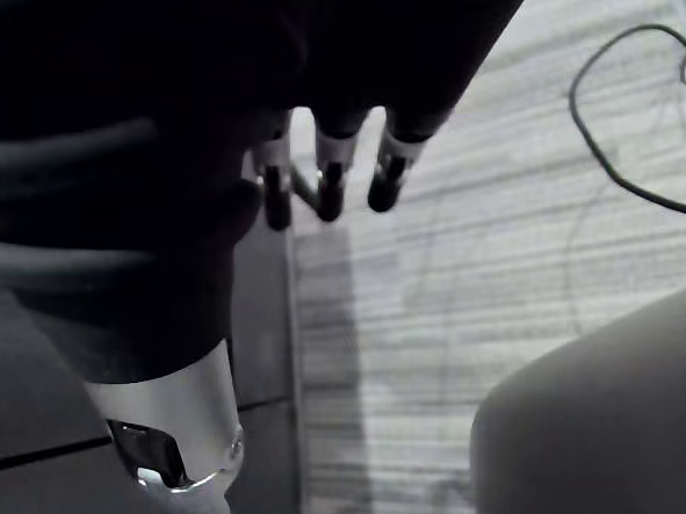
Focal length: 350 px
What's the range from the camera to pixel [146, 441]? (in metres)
0.070 m
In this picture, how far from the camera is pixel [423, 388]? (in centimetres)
51.6 cm
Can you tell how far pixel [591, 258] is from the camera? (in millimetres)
473 mm
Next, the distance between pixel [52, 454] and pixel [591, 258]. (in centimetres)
57.6 cm
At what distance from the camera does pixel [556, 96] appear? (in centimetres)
53.1 cm
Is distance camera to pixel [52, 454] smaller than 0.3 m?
yes
